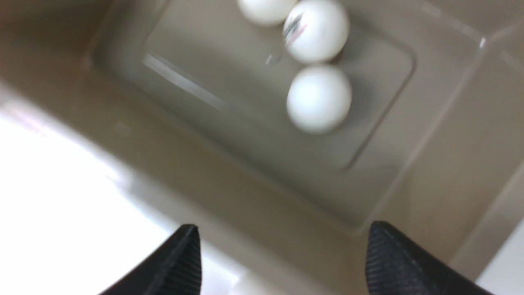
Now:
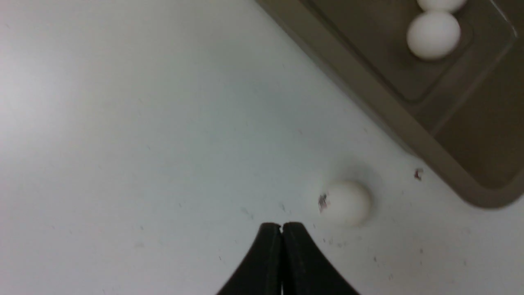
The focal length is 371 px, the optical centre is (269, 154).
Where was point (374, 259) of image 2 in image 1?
out of view
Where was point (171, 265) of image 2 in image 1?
out of view
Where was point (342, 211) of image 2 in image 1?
out of view
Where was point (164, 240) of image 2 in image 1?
out of view
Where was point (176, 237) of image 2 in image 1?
out of view
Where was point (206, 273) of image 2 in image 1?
out of view
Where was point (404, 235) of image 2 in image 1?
out of view
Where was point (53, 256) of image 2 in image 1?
out of view
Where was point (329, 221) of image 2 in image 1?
out of view
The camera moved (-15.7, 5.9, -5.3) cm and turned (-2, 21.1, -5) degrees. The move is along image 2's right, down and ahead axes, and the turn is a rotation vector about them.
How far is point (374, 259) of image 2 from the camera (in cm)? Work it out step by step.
In image 1: out of view, so can't triangulate
Estimated depth ≈ 31.9 cm
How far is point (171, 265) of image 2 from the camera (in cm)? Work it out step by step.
In image 1: out of view, so can't triangulate
Estimated depth ≈ 27.6 cm
